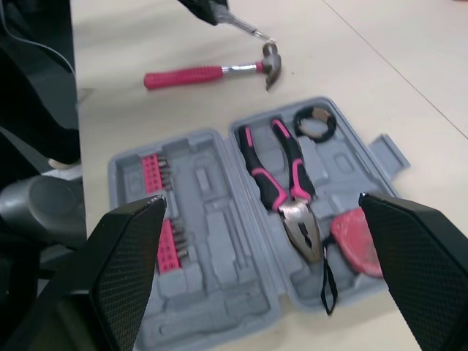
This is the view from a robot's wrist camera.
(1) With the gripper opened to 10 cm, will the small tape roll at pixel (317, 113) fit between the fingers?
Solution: Yep.
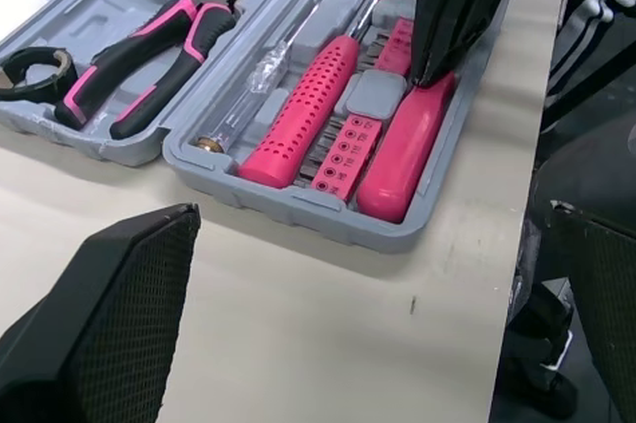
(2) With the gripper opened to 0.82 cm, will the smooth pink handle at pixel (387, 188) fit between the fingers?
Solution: Nope.
